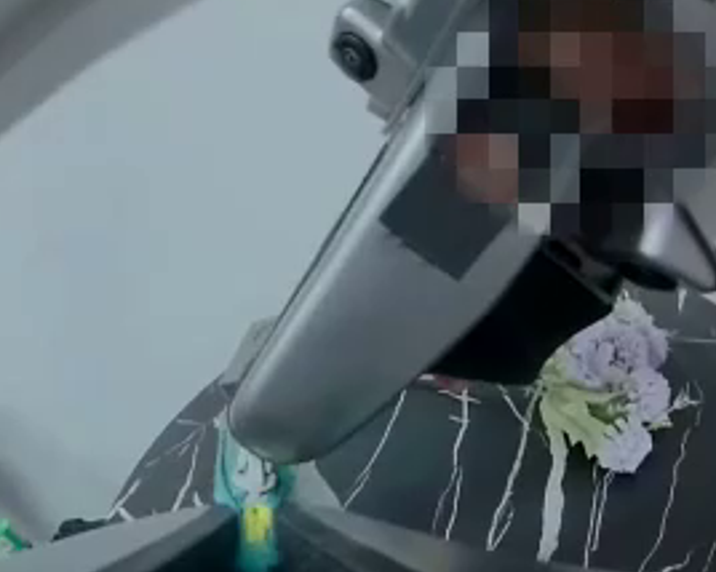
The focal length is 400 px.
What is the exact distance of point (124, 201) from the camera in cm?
64.1

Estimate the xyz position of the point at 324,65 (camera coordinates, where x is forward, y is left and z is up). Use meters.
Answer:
(0.622, 0.040, 0.359)

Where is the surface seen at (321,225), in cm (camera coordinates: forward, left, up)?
(71.2, 6.1, 10.6)

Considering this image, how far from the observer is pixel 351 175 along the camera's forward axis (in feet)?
2.26

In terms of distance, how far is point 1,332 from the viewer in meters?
0.68

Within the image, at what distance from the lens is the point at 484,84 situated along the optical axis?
0.09m

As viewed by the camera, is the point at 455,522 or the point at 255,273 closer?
the point at 455,522

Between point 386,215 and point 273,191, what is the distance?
2.070 ft

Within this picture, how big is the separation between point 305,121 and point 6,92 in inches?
22.30

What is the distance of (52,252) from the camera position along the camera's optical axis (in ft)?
2.12

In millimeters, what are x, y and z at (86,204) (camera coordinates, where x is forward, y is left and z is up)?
(629, 492, 162)

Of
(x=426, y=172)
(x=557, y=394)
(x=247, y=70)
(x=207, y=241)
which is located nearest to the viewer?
(x=426, y=172)

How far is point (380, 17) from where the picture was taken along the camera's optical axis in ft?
0.43

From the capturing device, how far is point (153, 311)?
2.369ft

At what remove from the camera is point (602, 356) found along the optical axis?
0.33 m

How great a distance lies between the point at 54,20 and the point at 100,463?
1035mm

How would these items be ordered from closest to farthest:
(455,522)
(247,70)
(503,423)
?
(455,522) → (503,423) → (247,70)

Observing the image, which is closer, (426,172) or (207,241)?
(426,172)

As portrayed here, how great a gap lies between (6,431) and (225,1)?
45.77 inches

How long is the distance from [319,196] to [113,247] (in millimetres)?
400

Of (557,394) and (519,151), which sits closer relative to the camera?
(519,151)

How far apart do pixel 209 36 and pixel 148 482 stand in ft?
2.30

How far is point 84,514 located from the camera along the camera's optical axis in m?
0.92
